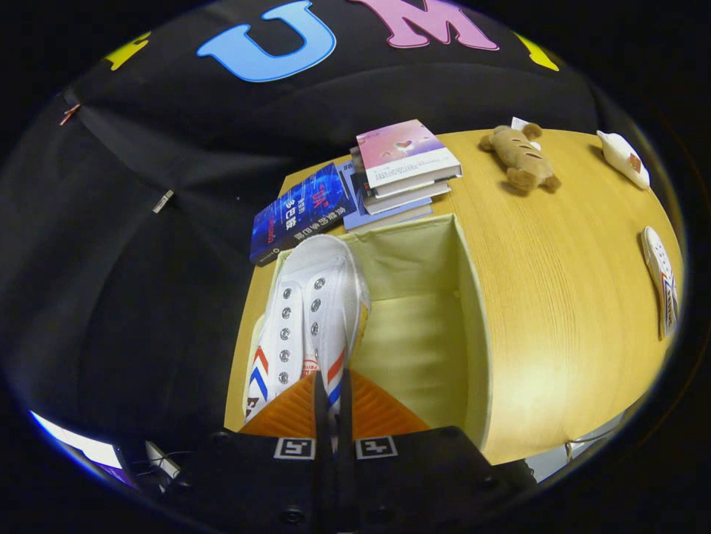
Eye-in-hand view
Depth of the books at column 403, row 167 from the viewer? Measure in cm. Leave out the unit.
37.4
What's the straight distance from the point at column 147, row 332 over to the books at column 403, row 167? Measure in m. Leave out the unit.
0.836
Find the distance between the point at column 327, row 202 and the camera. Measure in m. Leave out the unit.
0.451
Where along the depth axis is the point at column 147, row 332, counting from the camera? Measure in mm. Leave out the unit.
513
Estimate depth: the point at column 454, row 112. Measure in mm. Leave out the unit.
514
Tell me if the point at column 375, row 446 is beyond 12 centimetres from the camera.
No
